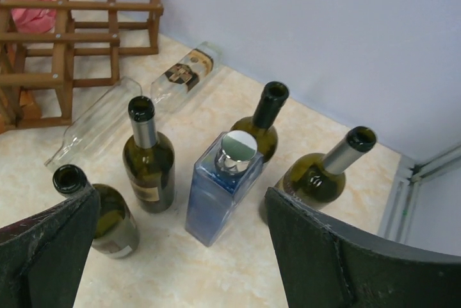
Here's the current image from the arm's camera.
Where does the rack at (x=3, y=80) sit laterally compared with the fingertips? That's 0.30 m to the left.
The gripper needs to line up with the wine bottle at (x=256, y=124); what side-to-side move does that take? Probably 0.09 m to the right.
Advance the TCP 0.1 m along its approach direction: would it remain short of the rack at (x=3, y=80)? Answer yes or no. yes
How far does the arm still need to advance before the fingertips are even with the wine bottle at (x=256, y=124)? Around 0.18 m forward.
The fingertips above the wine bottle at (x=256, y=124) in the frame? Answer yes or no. No.
